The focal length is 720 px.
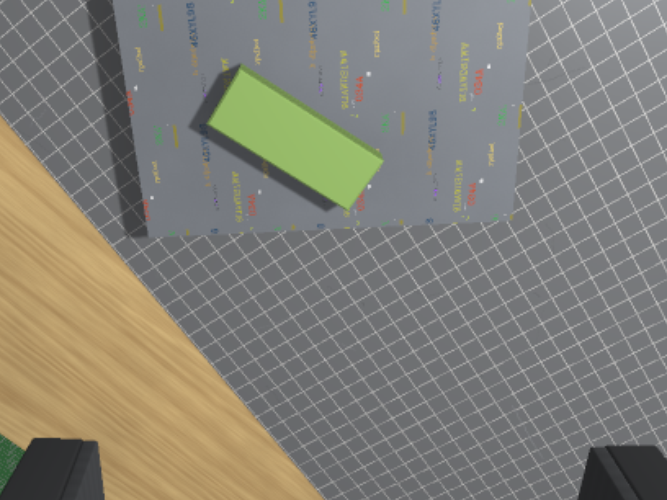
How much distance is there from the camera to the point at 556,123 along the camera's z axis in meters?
0.37

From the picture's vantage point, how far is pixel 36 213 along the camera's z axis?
378 mm

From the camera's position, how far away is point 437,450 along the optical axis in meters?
0.45

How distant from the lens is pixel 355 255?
39.5 cm

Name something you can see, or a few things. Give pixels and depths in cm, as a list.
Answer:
- book (347,59): 33.1 cm
- block (295,138): 32.8 cm

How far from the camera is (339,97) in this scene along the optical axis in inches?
13.29

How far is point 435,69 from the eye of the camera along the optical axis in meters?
0.34

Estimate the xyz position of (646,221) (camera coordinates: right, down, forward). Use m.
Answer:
(0.161, -0.014, 0.394)

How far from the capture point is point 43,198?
14.77 inches

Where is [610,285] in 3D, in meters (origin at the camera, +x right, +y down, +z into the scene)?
(0.149, 0.020, 0.409)

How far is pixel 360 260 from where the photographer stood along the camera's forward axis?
39.7 centimetres
